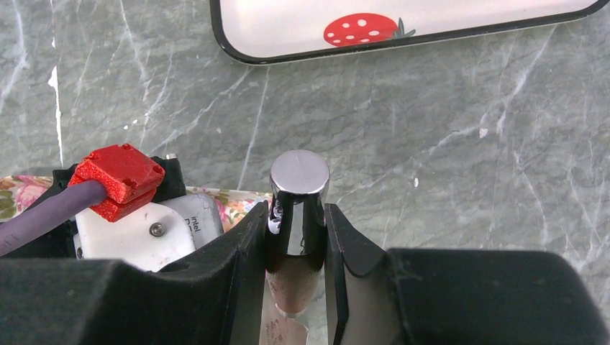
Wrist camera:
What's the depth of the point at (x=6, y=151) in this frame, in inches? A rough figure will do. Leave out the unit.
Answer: 12
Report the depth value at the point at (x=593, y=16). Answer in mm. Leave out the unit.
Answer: 277
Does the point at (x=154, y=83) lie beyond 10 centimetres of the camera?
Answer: Yes.
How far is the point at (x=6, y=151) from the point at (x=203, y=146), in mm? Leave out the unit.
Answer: 203
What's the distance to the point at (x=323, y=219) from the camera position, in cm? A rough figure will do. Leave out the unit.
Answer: 12
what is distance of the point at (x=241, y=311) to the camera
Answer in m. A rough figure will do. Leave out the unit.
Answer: 0.08
